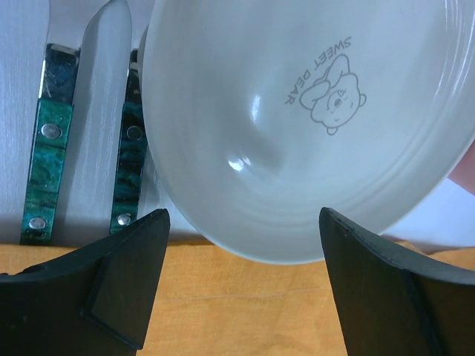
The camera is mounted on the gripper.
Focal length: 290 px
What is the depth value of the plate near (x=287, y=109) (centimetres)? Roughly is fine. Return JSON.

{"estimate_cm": 15}

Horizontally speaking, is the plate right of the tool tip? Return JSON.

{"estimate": true}

